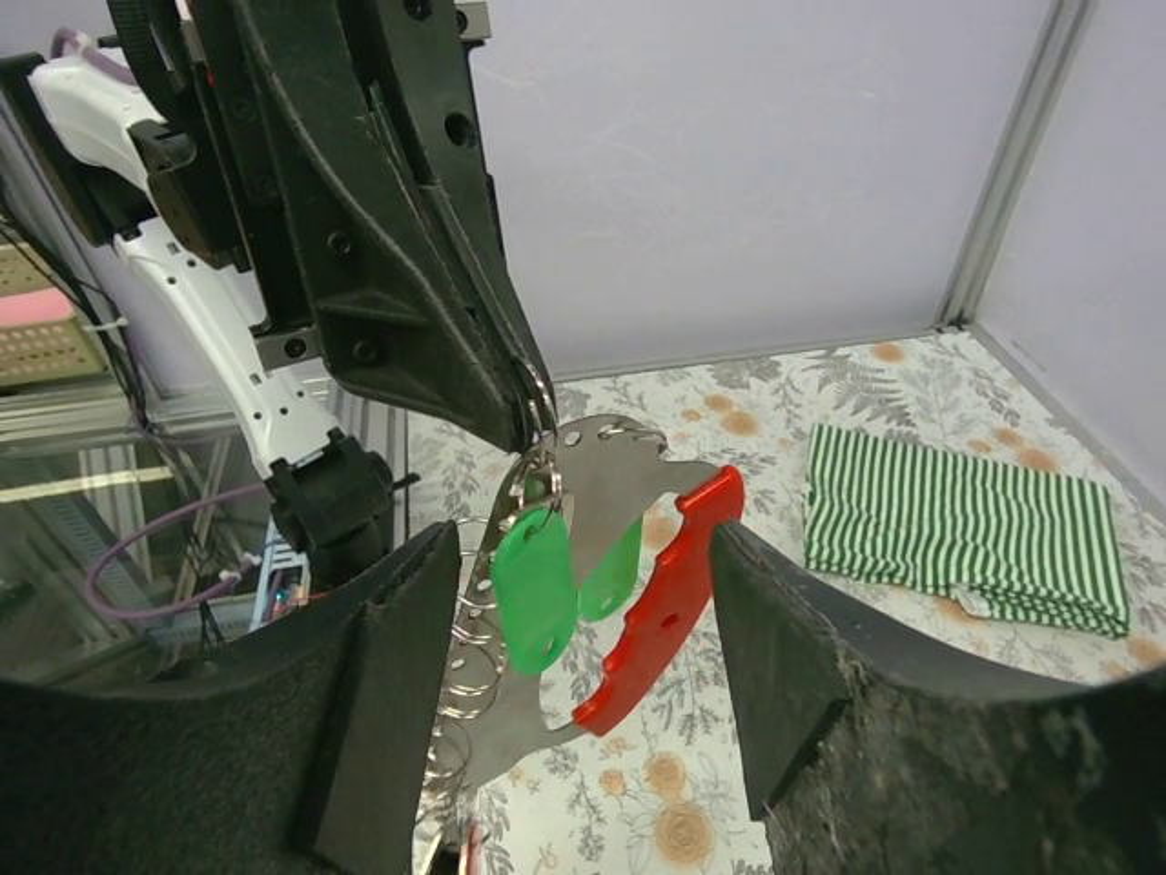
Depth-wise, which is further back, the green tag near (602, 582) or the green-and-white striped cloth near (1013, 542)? the green-and-white striped cloth
